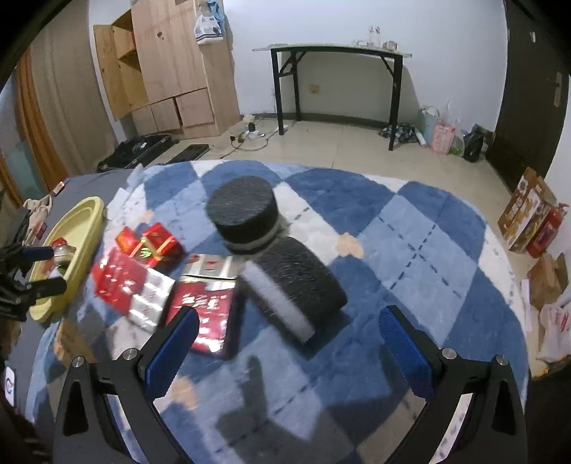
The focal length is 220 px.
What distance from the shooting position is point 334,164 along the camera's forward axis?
121.0 centimetres

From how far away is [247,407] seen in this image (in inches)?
5.54

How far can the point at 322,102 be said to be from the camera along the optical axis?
157.2cm

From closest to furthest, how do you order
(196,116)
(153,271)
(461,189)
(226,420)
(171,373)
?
(171,373) < (226,420) < (153,271) < (461,189) < (196,116)

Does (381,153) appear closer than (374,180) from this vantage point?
No

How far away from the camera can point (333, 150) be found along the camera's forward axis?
4.340 ft

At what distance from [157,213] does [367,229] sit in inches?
12.26

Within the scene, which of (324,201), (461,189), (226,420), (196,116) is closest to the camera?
(226,420)

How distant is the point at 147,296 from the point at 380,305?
0.768ft

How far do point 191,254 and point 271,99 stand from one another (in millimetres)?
1895

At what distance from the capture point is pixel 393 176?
1.116 meters

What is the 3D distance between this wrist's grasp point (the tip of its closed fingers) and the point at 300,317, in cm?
2.2

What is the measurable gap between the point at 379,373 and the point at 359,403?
0.030 m

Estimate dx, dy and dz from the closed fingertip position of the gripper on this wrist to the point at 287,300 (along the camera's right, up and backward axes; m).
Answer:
(-0.003, -0.004, -0.016)

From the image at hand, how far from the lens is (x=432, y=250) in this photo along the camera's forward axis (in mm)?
217

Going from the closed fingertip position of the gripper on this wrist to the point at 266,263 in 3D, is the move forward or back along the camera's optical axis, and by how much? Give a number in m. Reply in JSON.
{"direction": "forward", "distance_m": 0.027}

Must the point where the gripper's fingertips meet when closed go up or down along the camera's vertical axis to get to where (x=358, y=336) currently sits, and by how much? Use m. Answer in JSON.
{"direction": "down", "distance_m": 0.046}

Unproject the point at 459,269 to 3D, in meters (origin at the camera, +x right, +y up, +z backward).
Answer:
(0.195, -0.033, -0.197)

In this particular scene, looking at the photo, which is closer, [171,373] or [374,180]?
[171,373]

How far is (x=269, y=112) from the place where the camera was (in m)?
1.751

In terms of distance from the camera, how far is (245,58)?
4.502ft

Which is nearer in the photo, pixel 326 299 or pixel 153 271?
pixel 326 299

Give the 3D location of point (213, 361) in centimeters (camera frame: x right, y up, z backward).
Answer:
(-6.9, -10.8, -16.9)

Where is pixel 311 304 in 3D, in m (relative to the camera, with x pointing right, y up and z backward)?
(0.015, -0.044, -0.147)

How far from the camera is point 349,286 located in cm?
20.5

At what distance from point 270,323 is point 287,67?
182.7 cm

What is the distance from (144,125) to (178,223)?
210.8 cm
